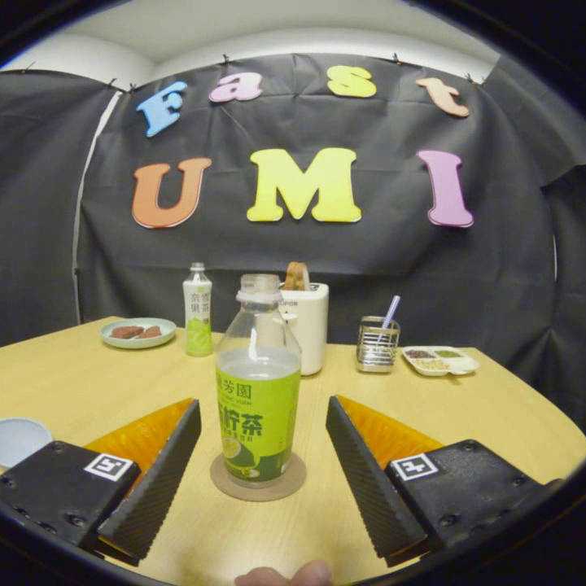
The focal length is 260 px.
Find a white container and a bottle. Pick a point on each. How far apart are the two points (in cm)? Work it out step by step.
White container: pixel (304, 303), depth ~ 40.9 cm
Bottle: pixel (257, 348), depth ~ 16.1 cm
Gap across the image ~ 7.0 cm
Depth gap = 40.9 - 16.1 = 24.8 cm
Straight-line distance = sqrt(gap across the image**2 + depth gap**2) = sqrt(7.0**2 + 24.8**2) = 25.8 cm
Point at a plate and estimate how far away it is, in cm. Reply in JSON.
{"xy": [146, 322], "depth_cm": 67.5}
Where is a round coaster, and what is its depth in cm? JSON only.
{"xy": [276, 489], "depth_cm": 16.9}
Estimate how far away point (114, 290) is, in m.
0.915
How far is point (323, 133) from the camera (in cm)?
64.6
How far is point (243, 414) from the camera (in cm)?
15.5
